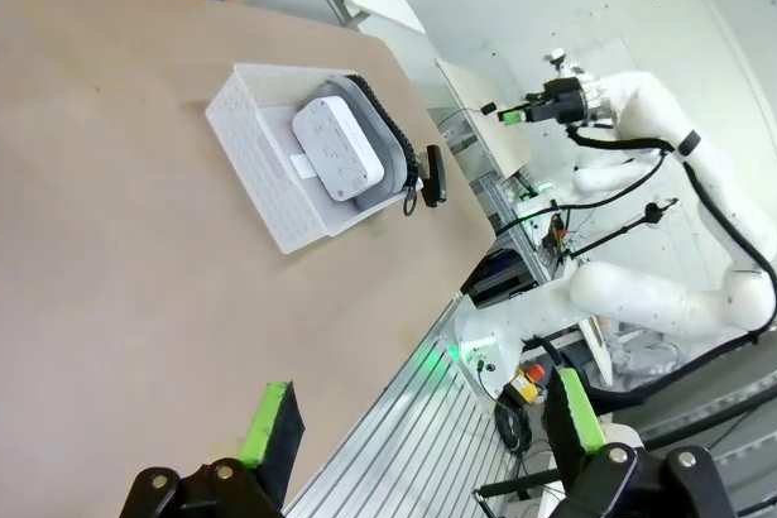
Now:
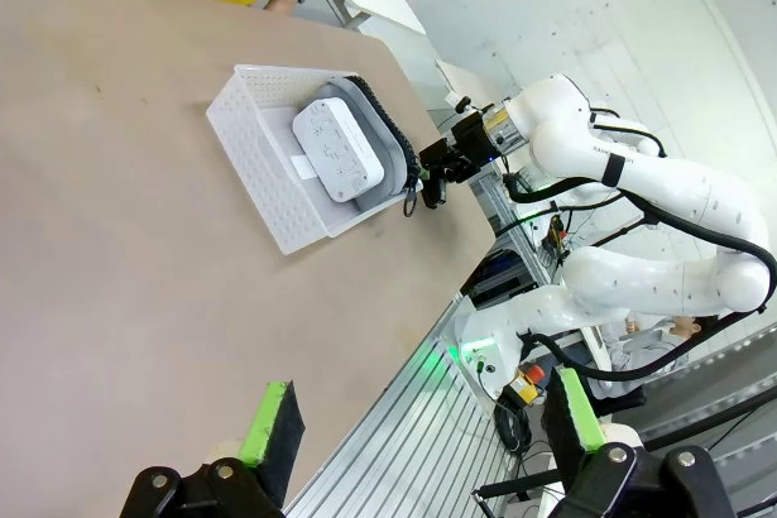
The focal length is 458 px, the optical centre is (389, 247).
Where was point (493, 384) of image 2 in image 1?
[493, 383]
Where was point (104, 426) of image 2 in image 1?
[103, 426]
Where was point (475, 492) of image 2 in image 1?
[475, 491]
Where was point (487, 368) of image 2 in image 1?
[487, 367]
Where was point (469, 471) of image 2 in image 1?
[469, 471]
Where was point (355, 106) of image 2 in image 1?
[355, 105]
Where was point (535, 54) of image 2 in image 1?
[534, 54]
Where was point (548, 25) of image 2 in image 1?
[548, 24]
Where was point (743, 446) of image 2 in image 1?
[743, 445]
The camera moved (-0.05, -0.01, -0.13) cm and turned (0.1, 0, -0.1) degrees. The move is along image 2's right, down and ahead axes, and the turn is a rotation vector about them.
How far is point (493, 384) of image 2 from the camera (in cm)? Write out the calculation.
In image 1: (493, 383)
Lens distortion: small
Corrected for the turn = (493, 383) rotated by (-0.1, 0, 0.1) degrees = (493, 384)
Disparity in x = 493 - 493 = 0 px, too small to triangulate
Depth ≈ 100.6 cm
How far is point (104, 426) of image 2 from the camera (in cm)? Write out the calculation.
In image 1: (103, 426)
Lens distortion: too large to triangulate
Depth ≈ 26.8 cm
